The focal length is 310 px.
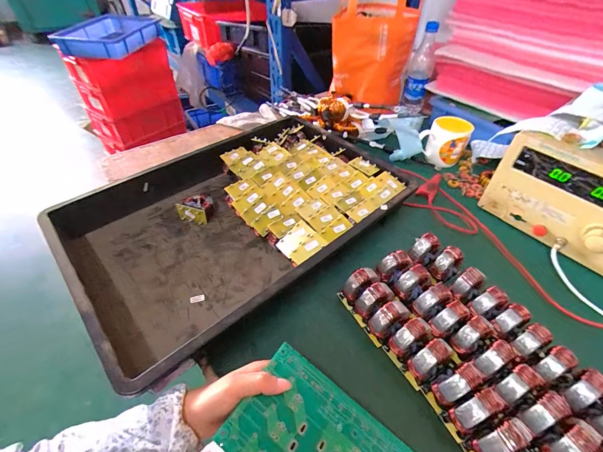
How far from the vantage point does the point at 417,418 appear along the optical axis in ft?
1.176

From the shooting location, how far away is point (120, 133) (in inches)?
57.05

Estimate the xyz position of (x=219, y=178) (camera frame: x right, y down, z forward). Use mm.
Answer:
(-177, -104, 663)

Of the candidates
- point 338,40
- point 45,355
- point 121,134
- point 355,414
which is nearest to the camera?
point 355,414

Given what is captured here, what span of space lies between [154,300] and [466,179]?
2.185 feet

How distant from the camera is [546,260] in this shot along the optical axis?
0.552m

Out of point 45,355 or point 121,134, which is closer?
point 45,355

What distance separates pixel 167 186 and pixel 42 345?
119.6 cm

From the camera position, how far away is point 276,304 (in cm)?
44.1

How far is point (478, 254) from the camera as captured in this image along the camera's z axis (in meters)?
0.553

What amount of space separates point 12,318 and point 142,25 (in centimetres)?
137.2

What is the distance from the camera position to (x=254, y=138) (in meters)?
0.661

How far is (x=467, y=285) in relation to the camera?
1.429 ft

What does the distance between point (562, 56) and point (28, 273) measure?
2.204m

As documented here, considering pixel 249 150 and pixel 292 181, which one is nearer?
pixel 292 181

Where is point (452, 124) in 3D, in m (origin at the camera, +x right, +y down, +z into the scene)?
(0.344, -0.233, 0.697)

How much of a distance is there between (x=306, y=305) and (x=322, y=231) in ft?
0.391

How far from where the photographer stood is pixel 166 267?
1.641 feet

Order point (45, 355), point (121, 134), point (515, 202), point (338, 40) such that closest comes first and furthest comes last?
1. point (515, 202)
2. point (338, 40)
3. point (45, 355)
4. point (121, 134)

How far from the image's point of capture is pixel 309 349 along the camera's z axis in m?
0.410

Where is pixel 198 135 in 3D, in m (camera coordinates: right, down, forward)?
(-0.269, -0.235, 0.796)

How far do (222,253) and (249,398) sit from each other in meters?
0.263

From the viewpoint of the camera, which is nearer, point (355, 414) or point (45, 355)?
point (355, 414)
